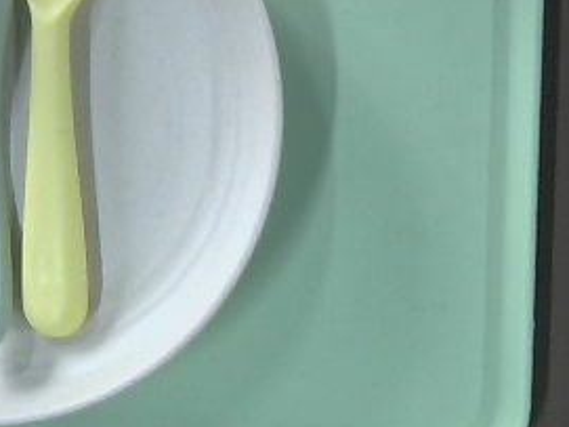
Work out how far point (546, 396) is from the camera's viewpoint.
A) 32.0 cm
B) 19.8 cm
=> A)
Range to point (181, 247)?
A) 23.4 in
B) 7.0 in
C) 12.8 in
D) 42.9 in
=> C)
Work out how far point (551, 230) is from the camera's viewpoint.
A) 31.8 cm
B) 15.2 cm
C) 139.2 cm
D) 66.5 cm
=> A)
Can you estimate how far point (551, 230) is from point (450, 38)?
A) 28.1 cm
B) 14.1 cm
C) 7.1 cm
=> C)
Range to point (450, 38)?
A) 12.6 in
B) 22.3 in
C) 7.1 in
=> A)
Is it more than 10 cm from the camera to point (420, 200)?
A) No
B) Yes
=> B)
